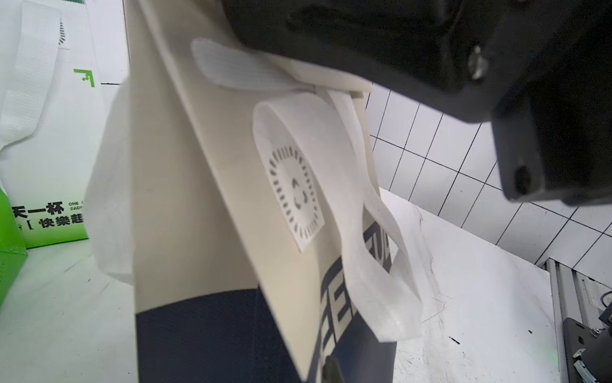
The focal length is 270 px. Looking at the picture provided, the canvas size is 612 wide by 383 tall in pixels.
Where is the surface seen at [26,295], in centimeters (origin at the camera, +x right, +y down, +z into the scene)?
(-27.4, 9.6, 26.8)

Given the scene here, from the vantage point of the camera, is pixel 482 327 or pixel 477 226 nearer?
pixel 482 327

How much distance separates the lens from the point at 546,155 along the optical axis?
70mm

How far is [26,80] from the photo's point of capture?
0.265 meters

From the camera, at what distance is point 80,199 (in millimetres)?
324

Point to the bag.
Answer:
(204,221)

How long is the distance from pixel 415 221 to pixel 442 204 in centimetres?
15.5

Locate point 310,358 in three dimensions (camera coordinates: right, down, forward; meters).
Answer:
(0.001, 0.048, 0.080)

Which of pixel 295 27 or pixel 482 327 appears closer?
pixel 295 27

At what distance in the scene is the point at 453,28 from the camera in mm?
73

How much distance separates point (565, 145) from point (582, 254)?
2.246 feet

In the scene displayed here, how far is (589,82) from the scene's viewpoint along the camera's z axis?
2.46 inches

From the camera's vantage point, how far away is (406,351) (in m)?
0.298

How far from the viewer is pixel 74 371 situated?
220 millimetres

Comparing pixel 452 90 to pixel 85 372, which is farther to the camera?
pixel 85 372

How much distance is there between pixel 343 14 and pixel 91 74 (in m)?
0.332

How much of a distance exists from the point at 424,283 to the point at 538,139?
0.385 m

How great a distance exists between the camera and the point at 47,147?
11.46 inches
